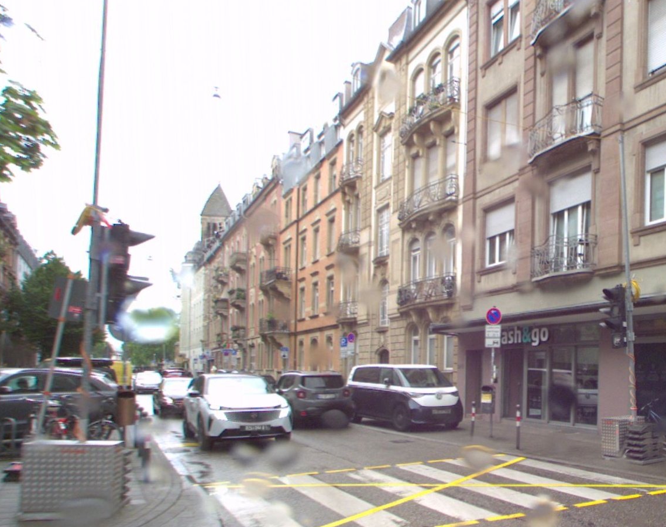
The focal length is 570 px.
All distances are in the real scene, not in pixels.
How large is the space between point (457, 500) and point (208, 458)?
22.4ft

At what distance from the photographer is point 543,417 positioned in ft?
50.3

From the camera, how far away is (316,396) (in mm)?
16402

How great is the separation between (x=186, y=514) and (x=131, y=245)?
3103 millimetres

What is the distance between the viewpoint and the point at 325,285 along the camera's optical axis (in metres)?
35.3

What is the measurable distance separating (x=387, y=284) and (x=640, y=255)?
15689mm

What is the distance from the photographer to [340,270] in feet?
108

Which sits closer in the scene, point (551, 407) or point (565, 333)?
point (551, 407)

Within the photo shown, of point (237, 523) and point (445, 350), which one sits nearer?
point (237, 523)

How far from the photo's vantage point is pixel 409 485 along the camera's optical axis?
25.6ft

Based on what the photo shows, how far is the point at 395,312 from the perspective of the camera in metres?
25.2

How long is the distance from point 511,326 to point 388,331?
1061cm

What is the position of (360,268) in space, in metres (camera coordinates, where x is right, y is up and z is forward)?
(1.47, -0.20, 29.75)

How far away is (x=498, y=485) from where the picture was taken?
24.3ft

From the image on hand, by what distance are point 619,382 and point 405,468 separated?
6.45 metres

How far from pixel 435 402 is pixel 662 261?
23.1ft

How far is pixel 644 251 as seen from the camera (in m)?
12.5

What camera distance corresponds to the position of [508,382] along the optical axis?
17.1 metres

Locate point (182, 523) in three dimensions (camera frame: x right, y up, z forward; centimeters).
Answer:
(-160, -275, 637)

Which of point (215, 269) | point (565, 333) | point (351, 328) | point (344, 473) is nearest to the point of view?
point (344, 473)

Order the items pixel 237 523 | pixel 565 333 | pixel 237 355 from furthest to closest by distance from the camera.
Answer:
pixel 237 355
pixel 565 333
pixel 237 523

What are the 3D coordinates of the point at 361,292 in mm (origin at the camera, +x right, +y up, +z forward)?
(1468, -1377, 29462)
